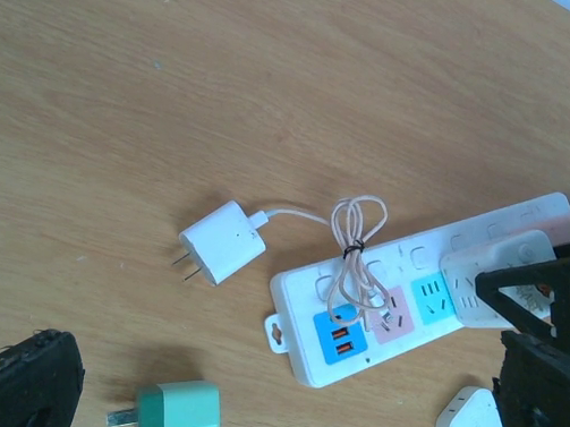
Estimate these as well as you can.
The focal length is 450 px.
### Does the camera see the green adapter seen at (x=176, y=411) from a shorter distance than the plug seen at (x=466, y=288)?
Yes

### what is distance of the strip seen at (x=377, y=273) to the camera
32.1 centimeters

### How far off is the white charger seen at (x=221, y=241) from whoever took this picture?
29.2 centimeters

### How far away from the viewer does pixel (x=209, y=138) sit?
33.5 centimeters

